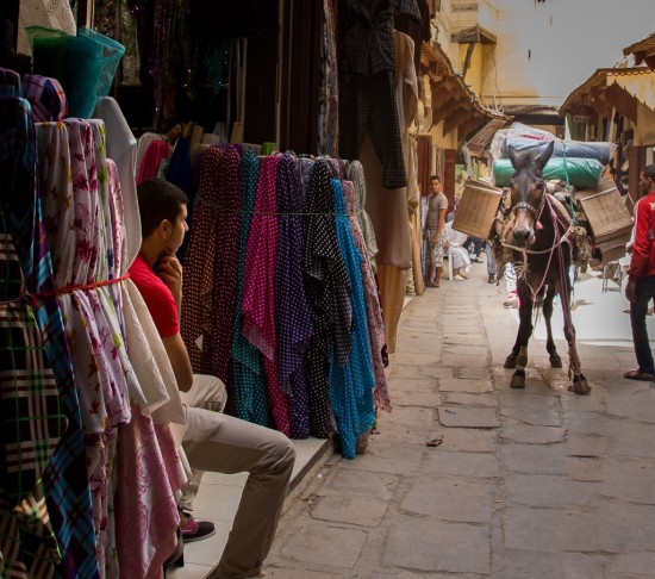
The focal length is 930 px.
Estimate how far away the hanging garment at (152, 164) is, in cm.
509.8
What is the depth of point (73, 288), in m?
2.033
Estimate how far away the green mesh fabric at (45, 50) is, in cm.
221.5
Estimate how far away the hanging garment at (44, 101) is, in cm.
200.2
